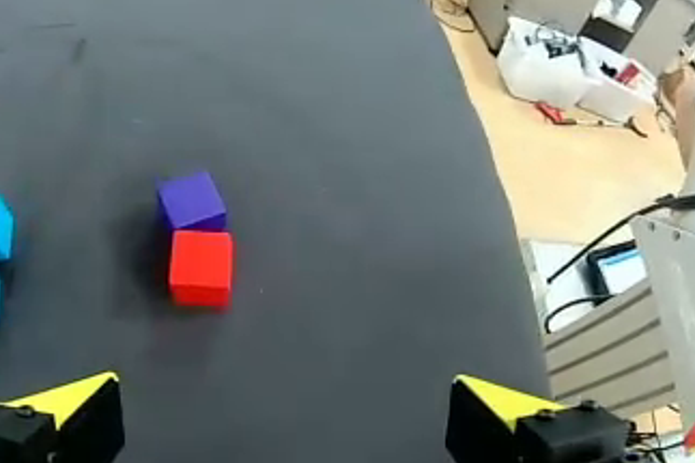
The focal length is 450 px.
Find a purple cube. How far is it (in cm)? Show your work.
Pixel: (192, 205)
Edge pixels: (160, 201), (222, 201)
Apparent size = 222 - 160 = 62 px
Physical size ≈ 3.4 cm
Depth = focal length × physical size / apparent size = 450 × 3.4 / 62 = 24.7 cm
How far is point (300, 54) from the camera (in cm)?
36.7
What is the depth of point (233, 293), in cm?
24.9
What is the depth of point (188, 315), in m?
0.238
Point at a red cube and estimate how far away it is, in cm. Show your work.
Pixel: (203, 255)
Edge pixels: (171, 269), (231, 269)
Apparent size = 231 - 171 = 60 px
Physical size ≈ 3.0 cm
Depth = focal length × physical size / apparent size = 450 × 3.0 / 60 = 22.5 cm
